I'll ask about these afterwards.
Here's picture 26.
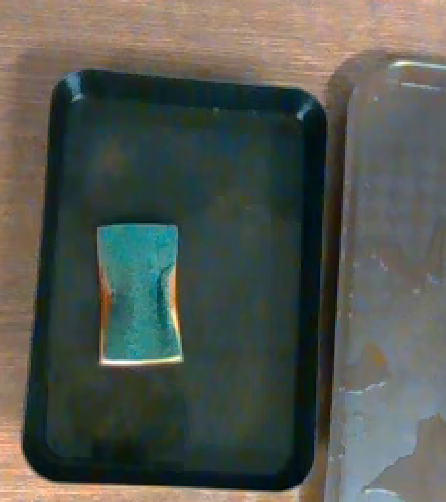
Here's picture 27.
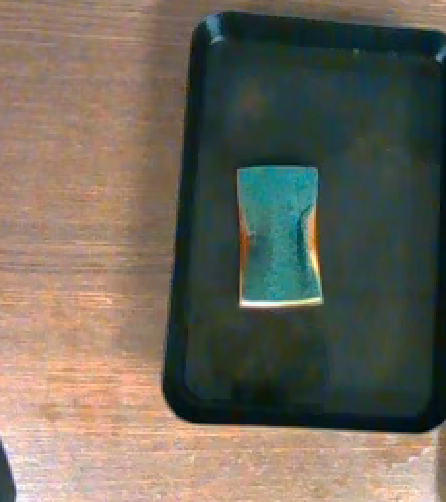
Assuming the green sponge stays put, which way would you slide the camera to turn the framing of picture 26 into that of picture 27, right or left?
left
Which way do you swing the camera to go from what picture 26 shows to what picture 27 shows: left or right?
left
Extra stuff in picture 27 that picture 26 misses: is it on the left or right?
left
